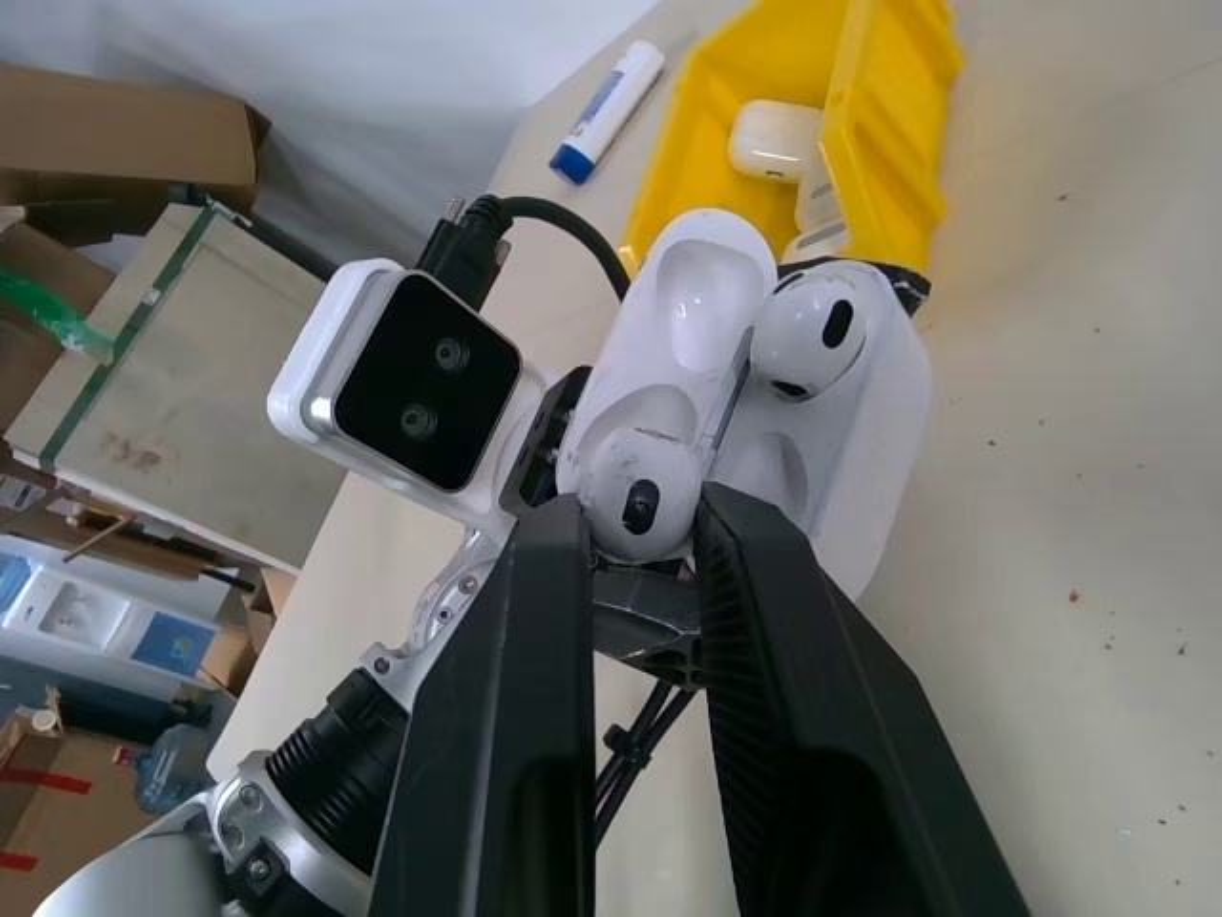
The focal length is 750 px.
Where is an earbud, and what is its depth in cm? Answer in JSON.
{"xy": [808, 339], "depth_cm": 10.9}
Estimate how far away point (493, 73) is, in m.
0.833
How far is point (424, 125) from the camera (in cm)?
93.7
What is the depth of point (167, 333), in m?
0.931
